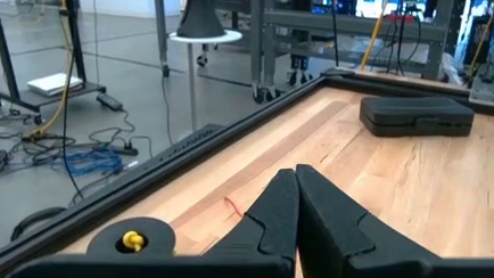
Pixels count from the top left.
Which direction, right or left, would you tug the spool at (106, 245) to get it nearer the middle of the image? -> right
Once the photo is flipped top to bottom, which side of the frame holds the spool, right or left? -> left
